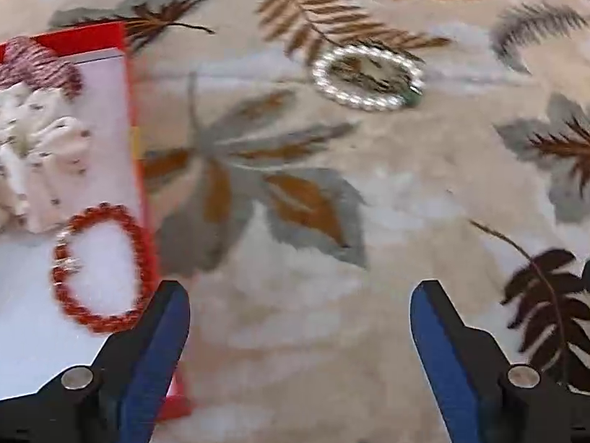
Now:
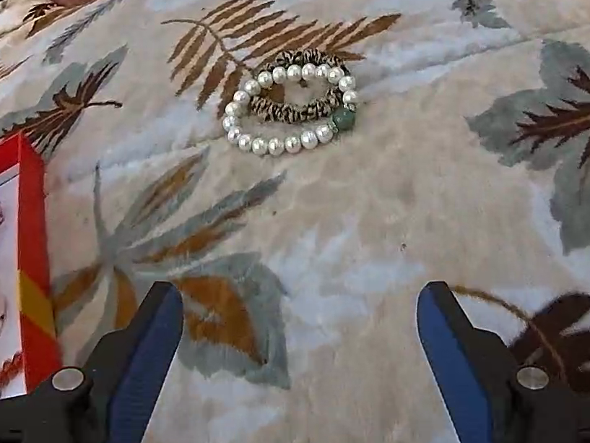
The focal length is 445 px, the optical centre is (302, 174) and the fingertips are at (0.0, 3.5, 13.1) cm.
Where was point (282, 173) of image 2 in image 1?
[359, 121]
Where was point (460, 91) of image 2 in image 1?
[491, 106]
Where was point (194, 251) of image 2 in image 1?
[286, 158]
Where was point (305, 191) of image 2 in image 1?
[378, 138]
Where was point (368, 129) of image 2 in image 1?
[425, 111]
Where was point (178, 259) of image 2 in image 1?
[271, 160]
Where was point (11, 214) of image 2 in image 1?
[102, 87]
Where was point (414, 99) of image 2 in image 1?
[459, 101]
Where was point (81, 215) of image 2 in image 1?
[175, 107]
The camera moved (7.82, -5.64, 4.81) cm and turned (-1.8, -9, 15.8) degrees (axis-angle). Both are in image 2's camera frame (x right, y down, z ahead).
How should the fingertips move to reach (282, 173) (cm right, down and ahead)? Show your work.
In image 1: (359, 121)
Lens distortion: small
Corrected for the turn = (359, 121) rotated by (1.8, 9, -15.8) degrees = (412, 81)
Disparity in x = 412 − 282 = 130 px
Pixels from centre = 412 − 302 = 110 px
Depth = (focal length × move right − pixels from centre × move ahead) ÷ disparity = (445 × 7.82 − 110 × 4.81) ÷ 130 = (3479.9 − 529.1) ÷ 130 = 2950.8 ÷ 130 = 22.7 cm
Right of the camera = (x − centre x) × depth ÷ focal length = (282 − 302) × 22.7 ÷ 445 = -1.0 cm
Down from the camera = (y − centre y) × depth ÷ focal length = (173 − 174) × 22.7 ÷ 445 = -0.1 cm
From the fingertips = (right, down, depth) − fingertips = (-1.0, -0.1, 22.7) − (0.0, 3.5, 13.1) = (-1.0, -3.6, 9.6) cm
If I closed now, would that point be between the fingertips? no
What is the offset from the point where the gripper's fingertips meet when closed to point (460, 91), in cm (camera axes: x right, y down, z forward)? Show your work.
In image 1: (491, 106)
Lens distortion: too large to triangulate
Depth by eye ≈ 23.1 cm
Right of the camera ≈ 8.7 cm
Down from the camera ≈ -4.6 cm
From the fingertips = (right, down, depth) − fingertips = (8.7, -4.6, 23.1) − (0.0, 3.5, 13.1) = (8.7, -8.1, 10.0) cm
If I closed now, would that point be between the fingertips? no
